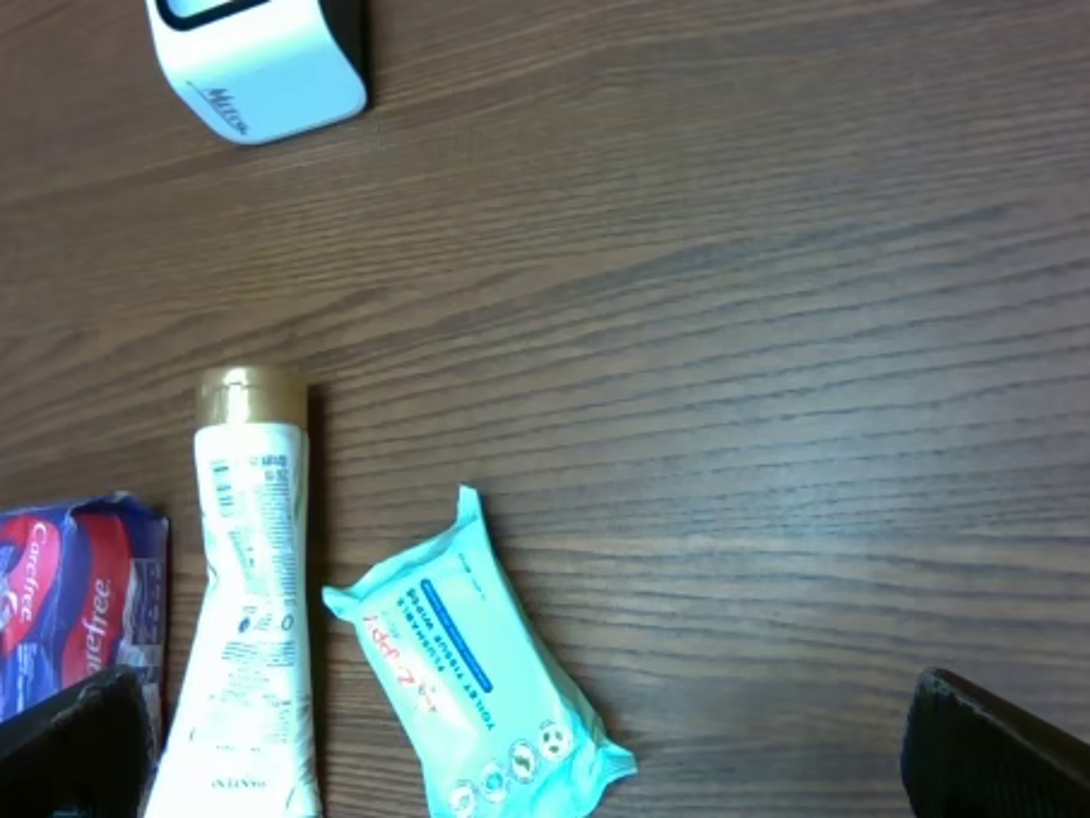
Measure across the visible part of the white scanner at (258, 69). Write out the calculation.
Real size ≈ 9.2 cm
Edges: (164, 69), (359, 69)
Size in pixels = 359 - 164 = 195 px
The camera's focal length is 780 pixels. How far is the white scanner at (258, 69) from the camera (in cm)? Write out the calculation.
Depth = focal length · real size / size in pixels = 780 · 9.2 / 195 = 36.8 cm
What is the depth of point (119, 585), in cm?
34.2
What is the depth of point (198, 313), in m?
0.406
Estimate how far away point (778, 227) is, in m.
0.313
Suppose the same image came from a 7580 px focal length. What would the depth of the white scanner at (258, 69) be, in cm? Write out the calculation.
Depth = focal length · real size / size in pixels = 7580 · 9.2 / 195 = 357.6 cm
